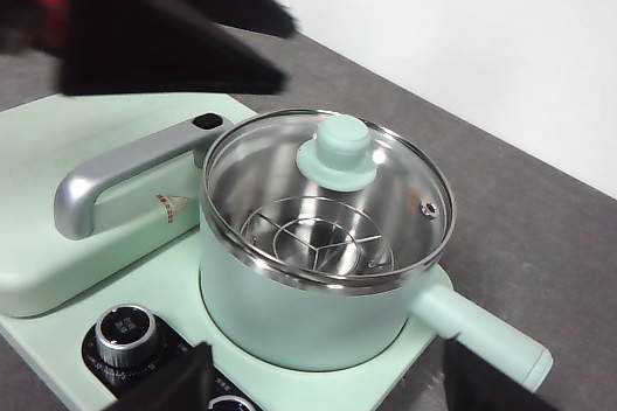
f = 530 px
In this wrist-cam shot, is the chrome handle seen at (77, 193) on the left or the right side of the fingers? Use a full sentence.
=> To grasp the chrome handle seen at (77, 193), the jaws have to slide left.
What is the forward (approach-axis) distance from the jaw tips to the chrome handle seen at (77, 193) (cm)? A rough figure will do. Use a full sentence.
=> Projected onto the approach axis, the distance from the fingertips to the chrome handle seen at (77, 193) comes to 20 cm.
